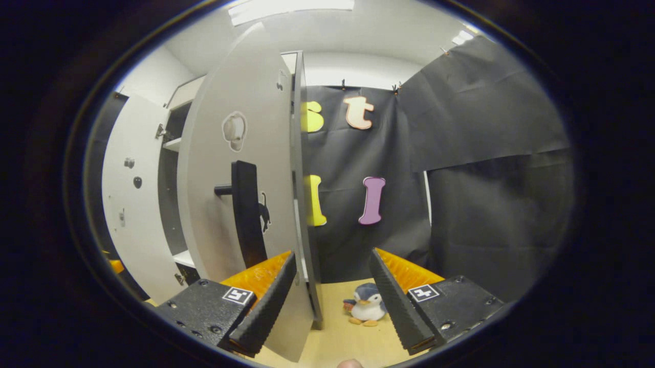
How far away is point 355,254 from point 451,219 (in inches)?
23.67

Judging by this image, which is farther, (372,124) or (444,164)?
(372,124)

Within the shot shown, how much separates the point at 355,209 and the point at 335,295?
562 mm

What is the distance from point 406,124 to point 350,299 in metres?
1.165

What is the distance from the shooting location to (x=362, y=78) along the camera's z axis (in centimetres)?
97.7

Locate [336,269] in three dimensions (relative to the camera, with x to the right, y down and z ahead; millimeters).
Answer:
(54, 580, 903)

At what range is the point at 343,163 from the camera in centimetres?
91.3

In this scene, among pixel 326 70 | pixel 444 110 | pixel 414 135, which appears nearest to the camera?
pixel 444 110

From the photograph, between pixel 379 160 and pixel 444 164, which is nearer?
pixel 444 164

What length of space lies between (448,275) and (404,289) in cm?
89.2

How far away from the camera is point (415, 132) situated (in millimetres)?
827

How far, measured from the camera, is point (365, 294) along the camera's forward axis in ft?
1.381

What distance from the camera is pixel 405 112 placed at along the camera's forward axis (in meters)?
0.895

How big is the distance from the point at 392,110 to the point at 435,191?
680 mm

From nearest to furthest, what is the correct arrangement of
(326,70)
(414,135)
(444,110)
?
(444,110) → (414,135) → (326,70)

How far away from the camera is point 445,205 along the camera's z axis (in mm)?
654

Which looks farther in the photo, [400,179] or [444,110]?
[400,179]

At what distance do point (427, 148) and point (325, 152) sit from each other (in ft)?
1.896

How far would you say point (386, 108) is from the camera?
3.114 ft

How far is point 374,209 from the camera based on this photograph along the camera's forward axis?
0.922 metres

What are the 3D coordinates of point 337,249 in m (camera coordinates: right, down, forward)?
(0.060, 0.421, 0.907)

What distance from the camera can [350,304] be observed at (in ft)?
1.586

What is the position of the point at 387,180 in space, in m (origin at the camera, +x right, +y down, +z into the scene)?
(0.355, -0.045, 0.925)
